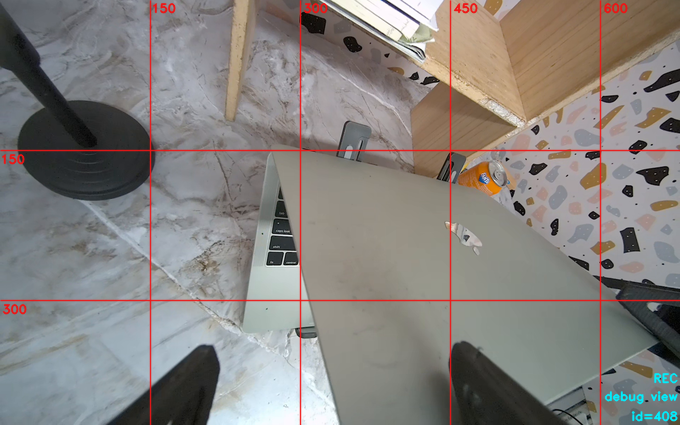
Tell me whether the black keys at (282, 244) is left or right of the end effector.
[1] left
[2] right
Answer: 1
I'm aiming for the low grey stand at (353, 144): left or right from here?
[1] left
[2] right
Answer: 2
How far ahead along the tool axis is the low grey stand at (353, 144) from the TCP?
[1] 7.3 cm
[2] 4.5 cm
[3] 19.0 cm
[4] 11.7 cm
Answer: 3
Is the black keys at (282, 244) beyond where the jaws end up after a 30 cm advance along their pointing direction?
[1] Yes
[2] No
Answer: 2
